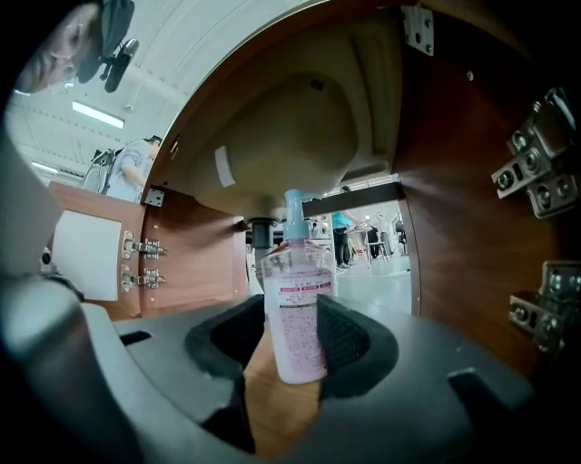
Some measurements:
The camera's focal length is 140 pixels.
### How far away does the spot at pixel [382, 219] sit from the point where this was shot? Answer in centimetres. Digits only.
425.5

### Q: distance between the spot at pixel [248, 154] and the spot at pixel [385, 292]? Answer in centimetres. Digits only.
102.6

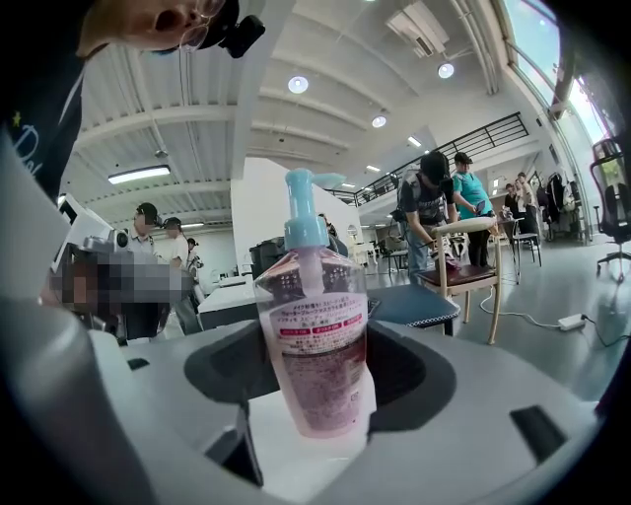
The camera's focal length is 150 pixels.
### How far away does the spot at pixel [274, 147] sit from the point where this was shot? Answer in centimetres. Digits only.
571.9

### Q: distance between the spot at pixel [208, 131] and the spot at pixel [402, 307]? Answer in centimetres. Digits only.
277.4

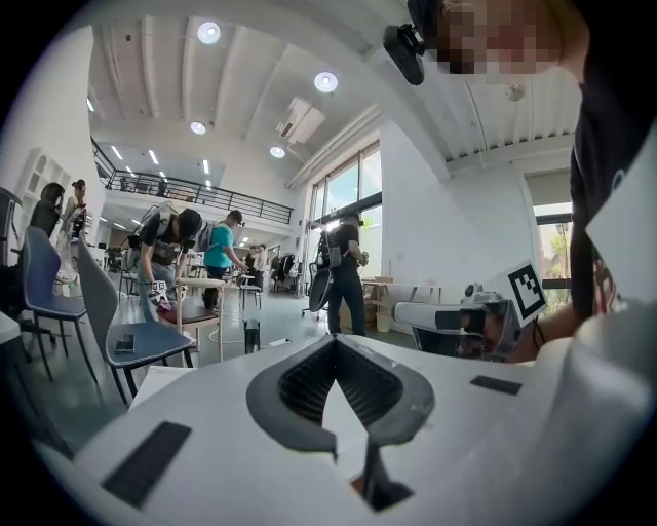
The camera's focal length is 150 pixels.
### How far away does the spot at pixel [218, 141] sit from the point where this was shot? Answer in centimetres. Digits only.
437.0

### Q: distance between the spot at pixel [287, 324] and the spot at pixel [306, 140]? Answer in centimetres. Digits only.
529.5

